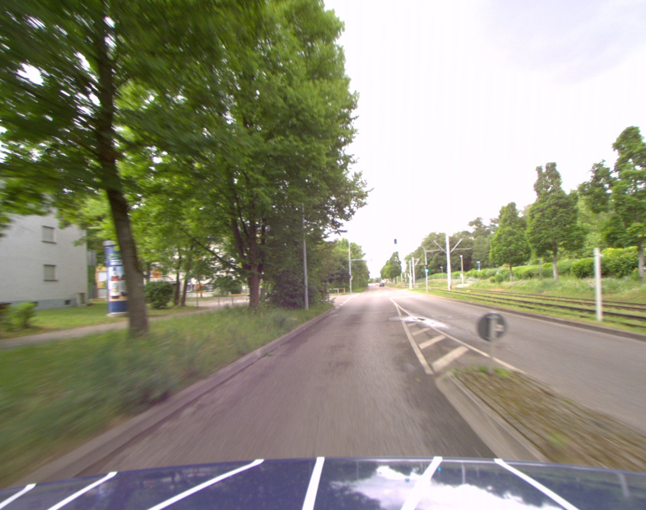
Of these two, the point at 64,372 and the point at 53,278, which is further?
the point at 53,278

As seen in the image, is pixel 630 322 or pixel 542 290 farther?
pixel 542 290

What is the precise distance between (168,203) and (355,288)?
54.1 meters

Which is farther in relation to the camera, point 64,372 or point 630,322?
point 630,322

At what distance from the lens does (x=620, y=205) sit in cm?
2068

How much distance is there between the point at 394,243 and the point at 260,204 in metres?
29.2

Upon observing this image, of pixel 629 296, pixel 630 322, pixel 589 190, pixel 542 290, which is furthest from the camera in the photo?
pixel 542 290

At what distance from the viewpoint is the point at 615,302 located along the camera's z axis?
65.5 feet

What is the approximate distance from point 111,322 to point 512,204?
134 ft

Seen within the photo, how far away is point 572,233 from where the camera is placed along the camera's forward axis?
95.6ft

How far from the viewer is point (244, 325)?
38.2ft

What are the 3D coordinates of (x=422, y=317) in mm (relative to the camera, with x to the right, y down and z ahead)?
(4754, 3022, 16397)

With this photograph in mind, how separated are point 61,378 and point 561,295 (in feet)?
103

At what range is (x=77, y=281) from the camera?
1014 inches

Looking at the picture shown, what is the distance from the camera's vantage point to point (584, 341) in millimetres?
8918

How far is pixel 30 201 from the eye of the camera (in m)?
7.73

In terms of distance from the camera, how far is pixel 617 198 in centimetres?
2042

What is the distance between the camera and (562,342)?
8907mm

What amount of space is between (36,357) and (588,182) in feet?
91.7

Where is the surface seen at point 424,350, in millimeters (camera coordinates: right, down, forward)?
(2531, 2402, 8521)

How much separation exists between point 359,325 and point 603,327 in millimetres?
8057

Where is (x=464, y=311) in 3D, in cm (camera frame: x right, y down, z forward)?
(744, 300, 1809)

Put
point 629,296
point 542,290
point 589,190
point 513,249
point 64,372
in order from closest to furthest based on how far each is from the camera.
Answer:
1. point 64,372
2. point 629,296
3. point 589,190
4. point 542,290
5. point 513,249
